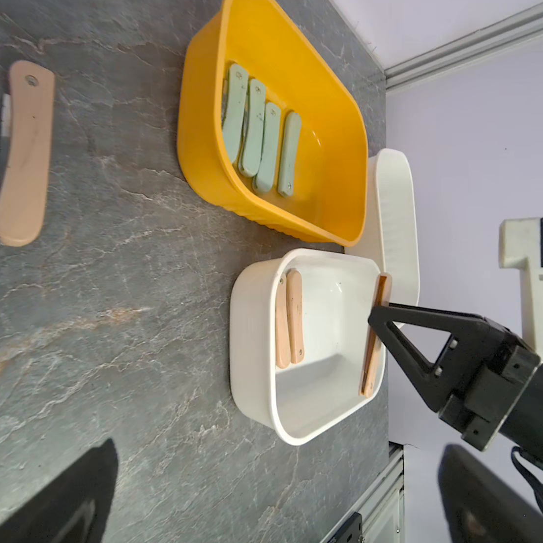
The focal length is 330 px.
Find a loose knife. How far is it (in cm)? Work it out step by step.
Location: (22, 156)
Edges: (16, 246), (32, 62)
Apparent size = sqrt((32 - 16)^2 + (246 - 62)^2) = 185 px
Actual size ≈ 10.1 cm
Distance = focal length * actual size / apparent size = 330 * 10.1 / 185 = 18.0 cm
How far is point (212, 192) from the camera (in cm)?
26.4
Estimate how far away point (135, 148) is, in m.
0.25
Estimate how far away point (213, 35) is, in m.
0.23
